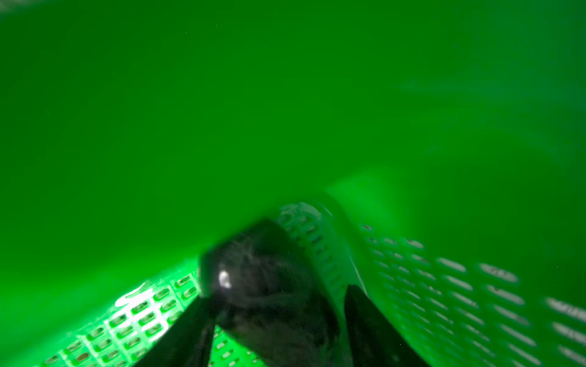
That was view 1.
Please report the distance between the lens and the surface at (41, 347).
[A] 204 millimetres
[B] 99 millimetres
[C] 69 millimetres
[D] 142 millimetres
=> [B] 99 millimetres
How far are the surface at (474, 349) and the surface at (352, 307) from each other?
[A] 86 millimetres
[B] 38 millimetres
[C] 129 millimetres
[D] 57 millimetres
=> [D] 57 millimetres
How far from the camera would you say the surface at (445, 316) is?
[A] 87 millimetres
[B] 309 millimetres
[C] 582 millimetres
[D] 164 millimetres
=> [A] 87 millimetres
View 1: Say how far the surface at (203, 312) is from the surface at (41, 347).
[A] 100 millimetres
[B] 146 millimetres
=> [A] 100 millimetres
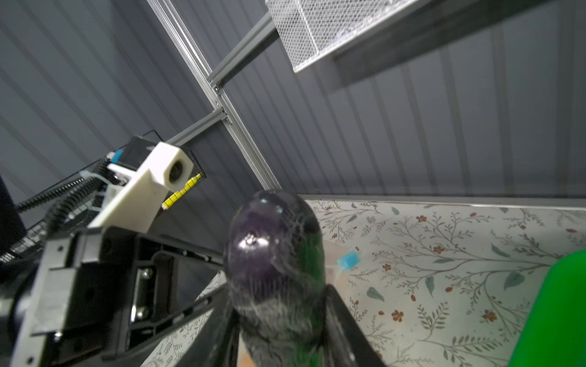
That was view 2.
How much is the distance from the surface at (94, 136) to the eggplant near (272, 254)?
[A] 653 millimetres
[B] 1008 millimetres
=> [A] 653 millimetres
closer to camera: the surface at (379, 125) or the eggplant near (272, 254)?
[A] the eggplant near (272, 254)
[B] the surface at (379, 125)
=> [A] the eggplant near (272, 254)
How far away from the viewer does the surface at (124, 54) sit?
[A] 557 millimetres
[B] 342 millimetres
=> [A] 557 millimetres
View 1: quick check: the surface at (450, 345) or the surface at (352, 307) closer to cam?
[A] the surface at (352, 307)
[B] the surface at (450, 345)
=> [A] the surface at (352, 307)
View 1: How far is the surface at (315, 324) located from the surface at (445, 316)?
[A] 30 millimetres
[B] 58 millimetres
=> [B] 58 millimetres
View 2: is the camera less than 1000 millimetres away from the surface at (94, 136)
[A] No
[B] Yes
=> [B] Yes
